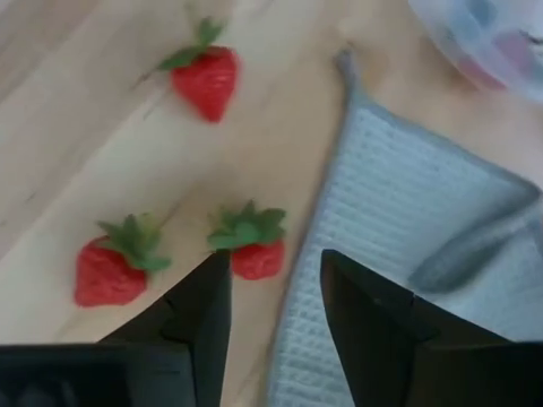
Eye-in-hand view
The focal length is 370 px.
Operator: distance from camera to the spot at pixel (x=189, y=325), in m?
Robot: Roughly 0.062 meters.
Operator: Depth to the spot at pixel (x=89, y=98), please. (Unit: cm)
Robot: It's about 16.5 centimeters away.
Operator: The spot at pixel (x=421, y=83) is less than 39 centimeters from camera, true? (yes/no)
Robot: yes
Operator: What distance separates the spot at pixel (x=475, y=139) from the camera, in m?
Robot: Its depth is about 0.236 meters.
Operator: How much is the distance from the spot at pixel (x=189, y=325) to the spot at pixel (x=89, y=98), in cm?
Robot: Looks like 14.3 centimeters.
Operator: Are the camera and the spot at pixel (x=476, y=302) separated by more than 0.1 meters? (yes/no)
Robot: yes
